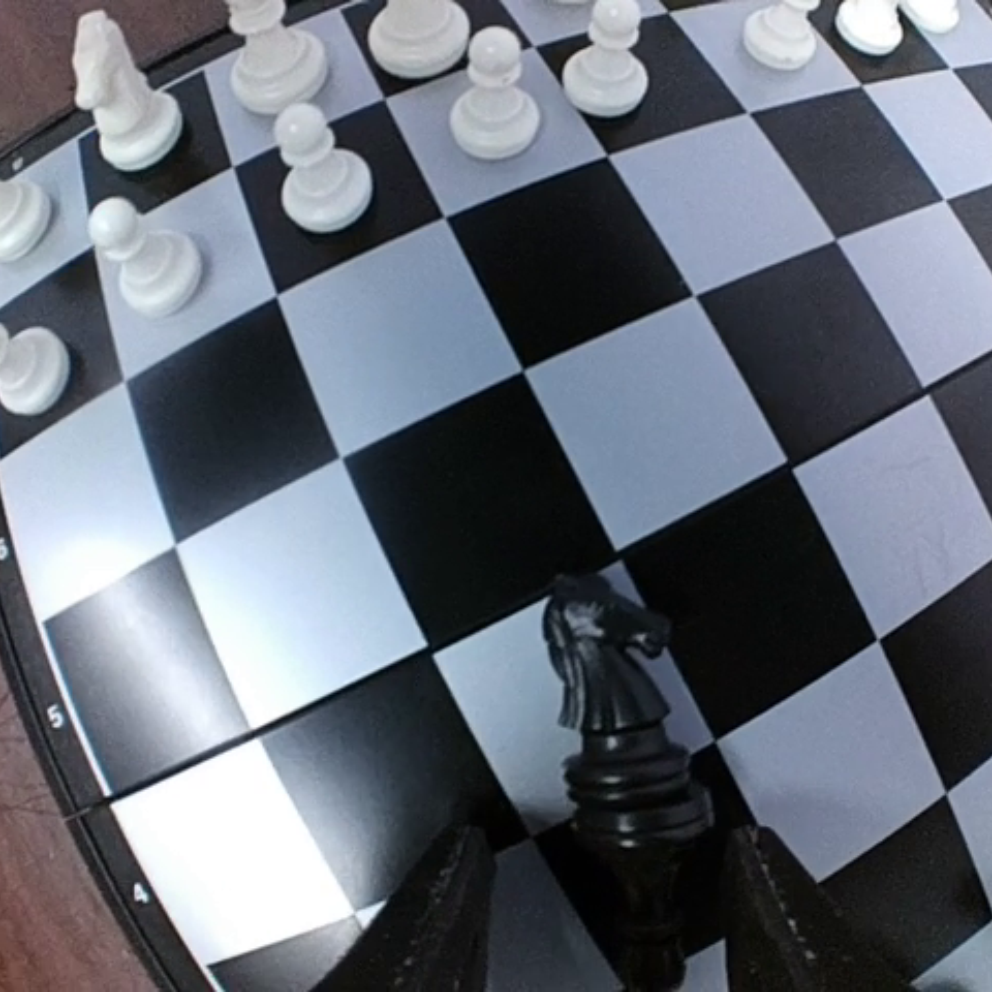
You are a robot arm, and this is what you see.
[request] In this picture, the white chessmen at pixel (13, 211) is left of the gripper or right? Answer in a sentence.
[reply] To center on the white chessmen at pixel (13, 211), the arm must translate left.
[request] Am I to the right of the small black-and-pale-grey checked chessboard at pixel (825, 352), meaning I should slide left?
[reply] No
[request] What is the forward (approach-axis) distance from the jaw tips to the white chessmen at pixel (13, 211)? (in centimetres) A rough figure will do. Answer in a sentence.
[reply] The along-axis distance from the fingertips to the white chessmen at pixel (13, 211) works out to 5 cm.
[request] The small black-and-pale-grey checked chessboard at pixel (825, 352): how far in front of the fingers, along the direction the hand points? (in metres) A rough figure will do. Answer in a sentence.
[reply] Moving straight along its axis, the tool tip reaches the level of the small black-and-pale-grey checked chessboard at pixel (825, 352) after 0.05 m.
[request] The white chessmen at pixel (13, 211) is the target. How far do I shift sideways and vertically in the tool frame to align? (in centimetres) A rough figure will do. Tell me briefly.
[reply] It's 11 cm to the left and 10 cm up.
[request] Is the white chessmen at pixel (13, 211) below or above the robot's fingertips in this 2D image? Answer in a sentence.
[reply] The white chessmen at pixel (13, 211) appears above the robot's fingertips in the 2D image.
